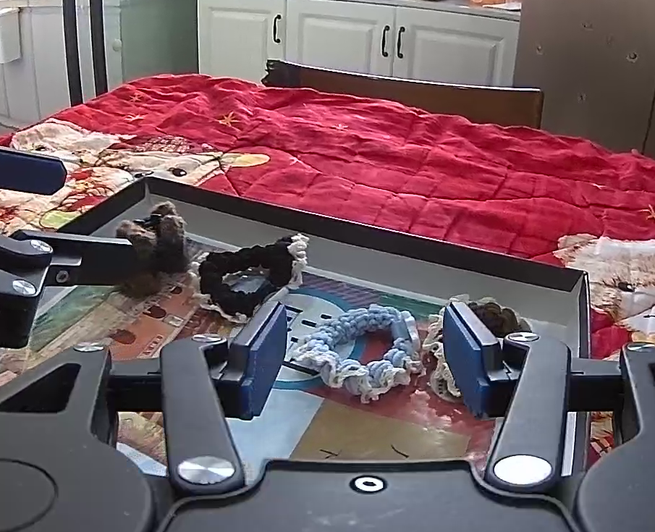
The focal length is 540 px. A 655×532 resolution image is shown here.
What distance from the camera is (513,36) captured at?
1.56 metres

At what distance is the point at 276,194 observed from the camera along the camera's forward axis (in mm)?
457

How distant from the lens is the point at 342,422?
24.9 centimetres

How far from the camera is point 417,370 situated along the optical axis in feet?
0.87

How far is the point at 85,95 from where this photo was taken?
1864mm

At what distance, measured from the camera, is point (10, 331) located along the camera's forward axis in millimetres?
124

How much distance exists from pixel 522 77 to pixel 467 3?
0.55m

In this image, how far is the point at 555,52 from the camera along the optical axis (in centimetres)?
121.2

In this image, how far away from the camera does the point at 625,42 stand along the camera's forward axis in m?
1.11

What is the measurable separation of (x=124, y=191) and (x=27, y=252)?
23.2 cm

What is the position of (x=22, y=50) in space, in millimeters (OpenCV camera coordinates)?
(-1672, -1079, 2394)

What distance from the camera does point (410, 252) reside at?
0.33 m

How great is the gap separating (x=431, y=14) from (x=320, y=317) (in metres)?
1.62

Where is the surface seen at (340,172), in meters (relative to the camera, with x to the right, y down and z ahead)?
(0.012, -0.087, 0.497)

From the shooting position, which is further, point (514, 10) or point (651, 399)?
point (514, 10)

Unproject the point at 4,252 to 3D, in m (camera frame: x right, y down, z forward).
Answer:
(-0.098, 0.000, 0.144)

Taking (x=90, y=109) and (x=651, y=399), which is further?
(x=90, y=109)

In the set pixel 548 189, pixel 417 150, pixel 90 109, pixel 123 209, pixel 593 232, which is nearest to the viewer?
pixel 123 209

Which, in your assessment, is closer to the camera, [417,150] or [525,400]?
[525,400]

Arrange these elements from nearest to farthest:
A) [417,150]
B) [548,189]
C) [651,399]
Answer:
1. [651,399]
2. [548,189]
3. [417,150]

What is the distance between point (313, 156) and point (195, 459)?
48.4 centimetres

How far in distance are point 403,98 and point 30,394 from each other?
0.79 meters

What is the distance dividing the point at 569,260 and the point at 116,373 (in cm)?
35.9
